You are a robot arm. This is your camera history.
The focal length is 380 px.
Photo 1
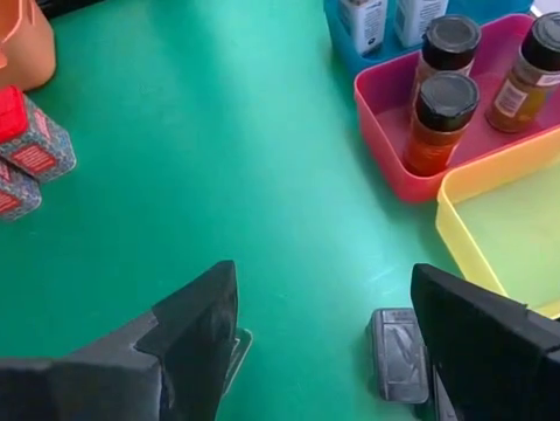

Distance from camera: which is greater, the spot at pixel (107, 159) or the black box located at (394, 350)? the spot at pixel (107, 159)
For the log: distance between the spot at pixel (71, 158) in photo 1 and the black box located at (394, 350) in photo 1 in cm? 40.7 centimetres
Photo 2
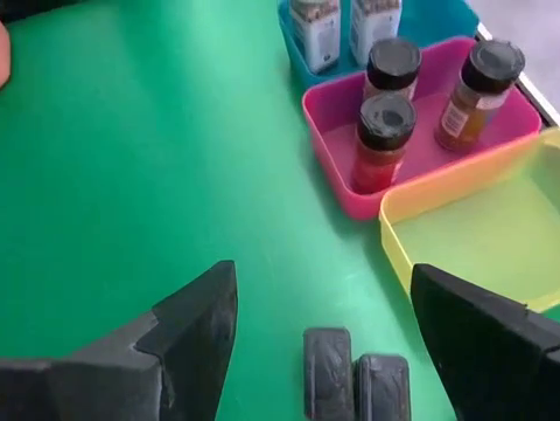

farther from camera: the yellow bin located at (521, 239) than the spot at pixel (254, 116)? no
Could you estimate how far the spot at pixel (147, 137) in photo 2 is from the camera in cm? 44.5 centimetres
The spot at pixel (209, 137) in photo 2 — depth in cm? 43.6 centimetres
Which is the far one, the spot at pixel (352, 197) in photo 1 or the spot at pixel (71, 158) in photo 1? the spot at pixel (71, 158) in photo 1
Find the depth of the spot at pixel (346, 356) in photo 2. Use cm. 24.4 centimetres
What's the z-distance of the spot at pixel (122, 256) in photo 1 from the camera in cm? 39.1 centimetres
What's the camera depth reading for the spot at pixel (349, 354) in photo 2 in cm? 24.6 centimetres
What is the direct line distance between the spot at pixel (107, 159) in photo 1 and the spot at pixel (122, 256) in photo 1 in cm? 12.5 centimetres
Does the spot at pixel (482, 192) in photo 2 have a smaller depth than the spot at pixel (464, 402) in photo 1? no
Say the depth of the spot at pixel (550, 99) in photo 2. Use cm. 144.6 centimetres
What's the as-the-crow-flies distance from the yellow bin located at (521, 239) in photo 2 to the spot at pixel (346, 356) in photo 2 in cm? 21.8 centimetres
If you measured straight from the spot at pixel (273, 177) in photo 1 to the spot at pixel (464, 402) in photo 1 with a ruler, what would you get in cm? 33.4 centimetres
